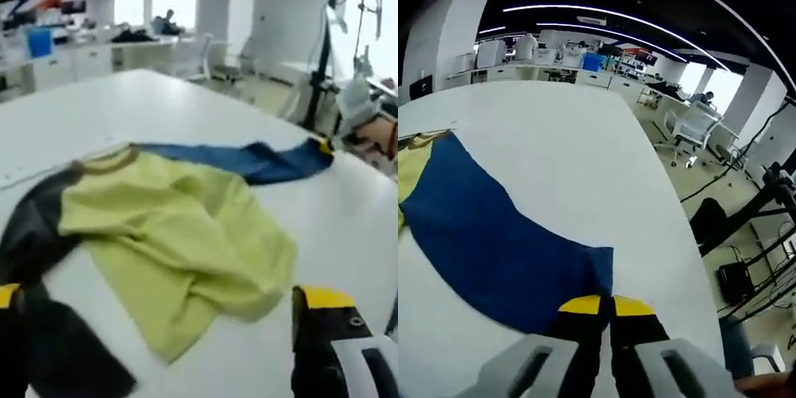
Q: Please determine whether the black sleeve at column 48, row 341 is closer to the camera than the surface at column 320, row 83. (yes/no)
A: yes
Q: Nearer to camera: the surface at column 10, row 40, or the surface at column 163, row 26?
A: surface at column 10, row 40
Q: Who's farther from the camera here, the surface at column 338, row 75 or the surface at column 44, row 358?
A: surface at column 338, row 75
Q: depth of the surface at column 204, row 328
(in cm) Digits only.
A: 22.8
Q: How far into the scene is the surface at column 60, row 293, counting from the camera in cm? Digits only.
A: 23.1
